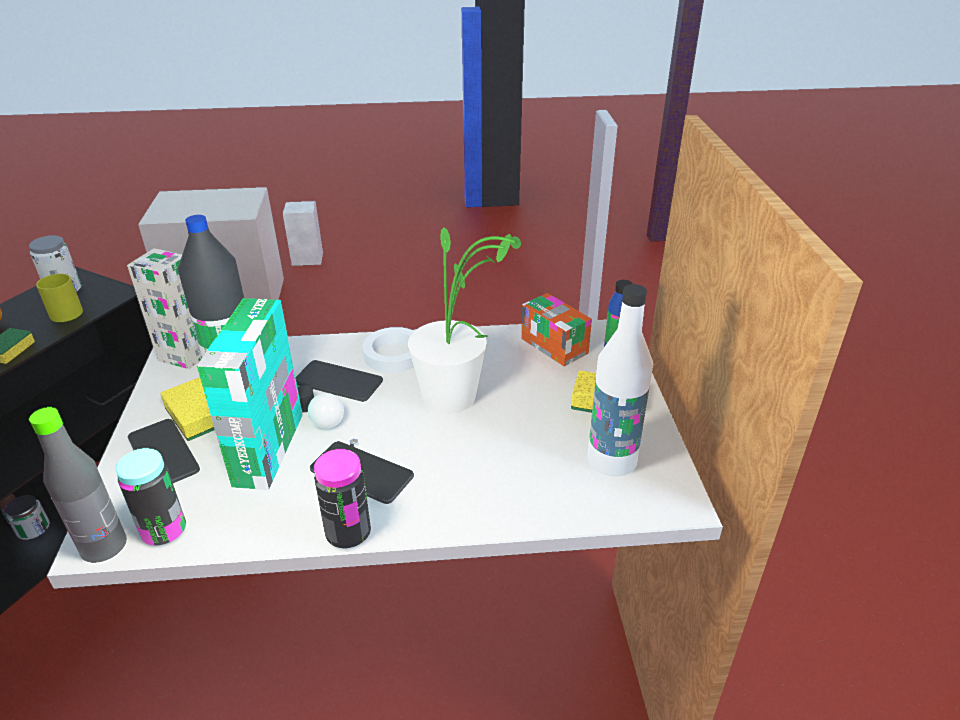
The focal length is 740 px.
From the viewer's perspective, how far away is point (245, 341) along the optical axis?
1.010 metres

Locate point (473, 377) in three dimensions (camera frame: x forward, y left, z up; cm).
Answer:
(119.7, 1.0, -2.8)

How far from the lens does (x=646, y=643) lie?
1.669 meters

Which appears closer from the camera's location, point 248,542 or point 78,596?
point 248,542

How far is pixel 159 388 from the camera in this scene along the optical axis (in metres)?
1.291

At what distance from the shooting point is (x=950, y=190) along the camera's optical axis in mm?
4034

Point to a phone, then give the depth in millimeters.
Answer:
(339, 380), 1293 millimeters

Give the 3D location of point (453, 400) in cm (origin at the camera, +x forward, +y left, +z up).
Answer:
(120.9, 4.3, -6.6)

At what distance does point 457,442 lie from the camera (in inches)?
46.27

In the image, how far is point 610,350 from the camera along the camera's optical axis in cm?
101.0

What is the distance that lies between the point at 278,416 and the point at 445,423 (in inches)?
10.44

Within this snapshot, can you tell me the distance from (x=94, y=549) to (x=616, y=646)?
1.285 metres

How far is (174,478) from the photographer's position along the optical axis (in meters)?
1.103

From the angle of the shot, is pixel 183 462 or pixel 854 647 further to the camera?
pixel 854 647

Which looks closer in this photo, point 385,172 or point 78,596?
point 78,596

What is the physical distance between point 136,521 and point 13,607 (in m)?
1.289

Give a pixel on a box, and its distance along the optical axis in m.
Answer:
[556, 329], 1.310 m

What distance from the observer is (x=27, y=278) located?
3.316 meters

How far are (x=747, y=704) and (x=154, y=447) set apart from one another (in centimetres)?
141.2
